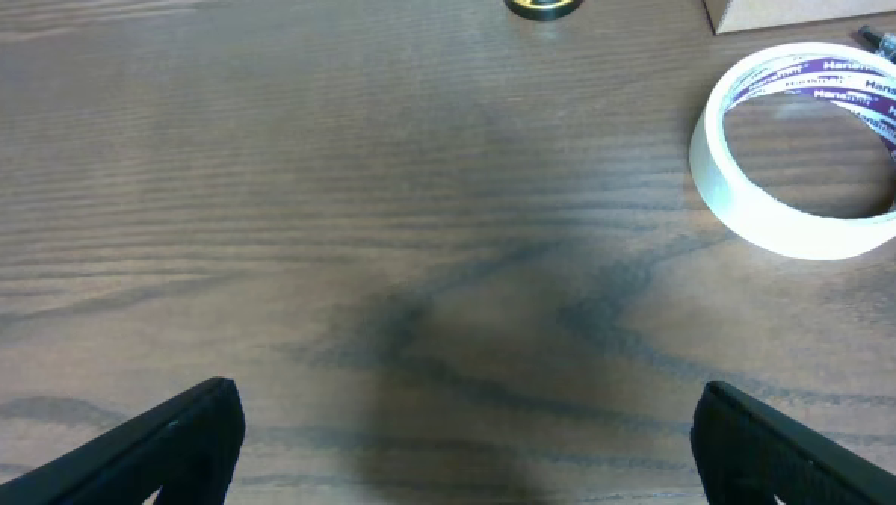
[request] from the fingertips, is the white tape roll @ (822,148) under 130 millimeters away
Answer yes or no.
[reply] No
